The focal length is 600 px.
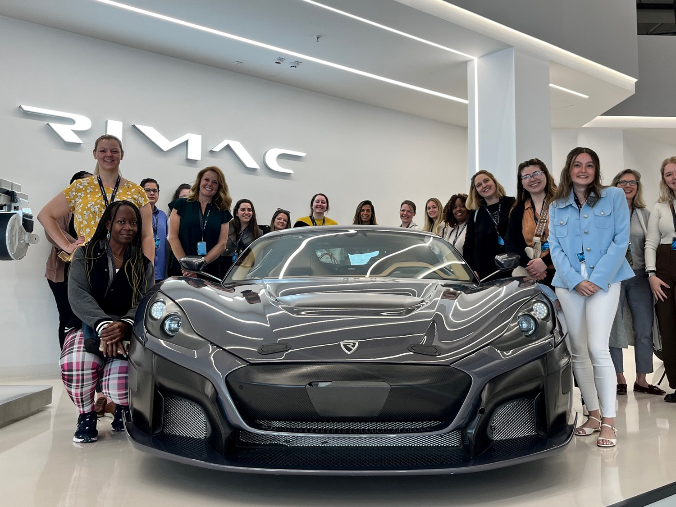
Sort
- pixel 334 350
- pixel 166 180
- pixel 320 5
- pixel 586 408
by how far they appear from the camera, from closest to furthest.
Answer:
pixel 334 350 → pixel 586 408 → pixel 320 5 → pixel 166 180

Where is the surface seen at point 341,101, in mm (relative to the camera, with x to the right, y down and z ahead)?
(54, -2093, 8195)

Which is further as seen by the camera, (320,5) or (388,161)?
(388,161)

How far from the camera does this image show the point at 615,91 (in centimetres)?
773

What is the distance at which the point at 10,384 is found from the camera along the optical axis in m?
4.49

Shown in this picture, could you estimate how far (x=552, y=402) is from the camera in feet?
7.02

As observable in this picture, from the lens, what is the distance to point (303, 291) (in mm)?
2516

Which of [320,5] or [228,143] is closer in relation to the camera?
[320,5]

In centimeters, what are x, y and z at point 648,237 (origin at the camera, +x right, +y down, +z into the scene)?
(210, -11, 402)

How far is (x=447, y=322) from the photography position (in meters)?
2.20

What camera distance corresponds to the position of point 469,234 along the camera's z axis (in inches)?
176

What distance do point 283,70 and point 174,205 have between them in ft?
9.59

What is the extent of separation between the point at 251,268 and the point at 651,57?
331 inches

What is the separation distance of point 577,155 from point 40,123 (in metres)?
4.90

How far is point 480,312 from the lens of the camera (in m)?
2.29

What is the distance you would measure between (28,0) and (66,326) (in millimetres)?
3716

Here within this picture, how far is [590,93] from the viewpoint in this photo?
7791 mm

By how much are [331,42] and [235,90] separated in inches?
59.8

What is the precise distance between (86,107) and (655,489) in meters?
5.81

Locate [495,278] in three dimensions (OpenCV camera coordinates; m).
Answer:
(0.93, 0.15, 3.51)

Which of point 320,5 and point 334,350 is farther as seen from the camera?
point 320,5

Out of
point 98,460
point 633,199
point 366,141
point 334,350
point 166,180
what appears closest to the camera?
point 334,350

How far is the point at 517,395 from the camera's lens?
2061 mm
